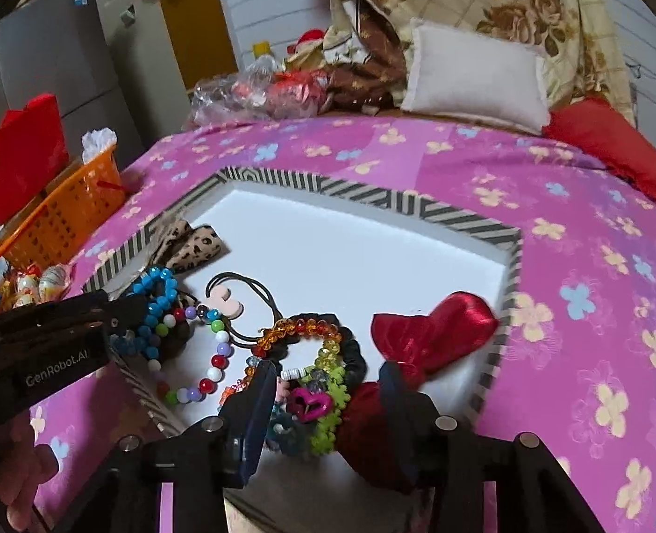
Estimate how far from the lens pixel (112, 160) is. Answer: 40.7 centimeters
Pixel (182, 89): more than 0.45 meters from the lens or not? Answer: Yes
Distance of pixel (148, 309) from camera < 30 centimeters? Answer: Yes
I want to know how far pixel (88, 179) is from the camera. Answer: 36.2 centimeters
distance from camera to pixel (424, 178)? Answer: 30.5 centimeters
